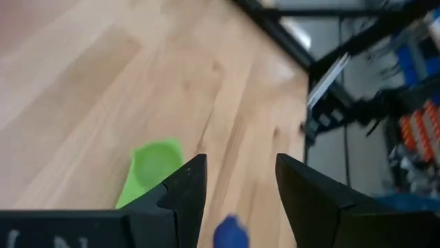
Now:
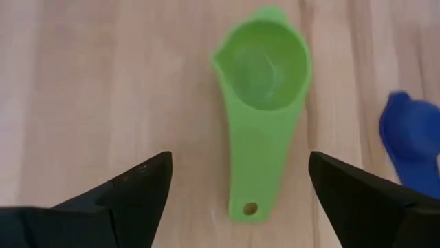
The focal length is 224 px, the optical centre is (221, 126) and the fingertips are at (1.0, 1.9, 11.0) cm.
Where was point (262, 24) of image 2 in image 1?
[167, 147]
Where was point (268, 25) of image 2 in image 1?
[169, 148]
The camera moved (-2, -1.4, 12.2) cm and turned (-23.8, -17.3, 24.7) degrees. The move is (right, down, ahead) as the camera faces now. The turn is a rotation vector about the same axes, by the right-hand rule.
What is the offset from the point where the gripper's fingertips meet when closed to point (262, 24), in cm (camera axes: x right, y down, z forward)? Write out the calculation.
Same point in image 1: (167, 147)
Lens distortion: small
With the camera's turn undone = (167, 147) rotated by (23.8, 17.3, -24.7) degrees = (227, 61)
Shift in y = 61 - 24 = 37 px
Pixels from centre = 61 - 126 = -65 px
Depth = (focal length × move down - pixels from centre × move ahead) / shift = (224 × (-1.4) - (-65) × 12.2) / 37 = (-313.6 - (-793)) / 37 = 479.4 / 37 = 13.0 cm
Right of the camera = (x - centre x) × depth / focal length = (262 - 221) × 13.0 / 224 = 2.4 cm
Down from the camera = (y - centre y) × depth / focal length = (24 - 126) × 13.0 / 224 = -5.9 cm
Offset = (right, down, depth) - fingertips = (2.4, -5.9, 13.0) - (1.0, 1.9, 11.0) = (1.4, -7.8, 2.0) cm
Between the fingers? no
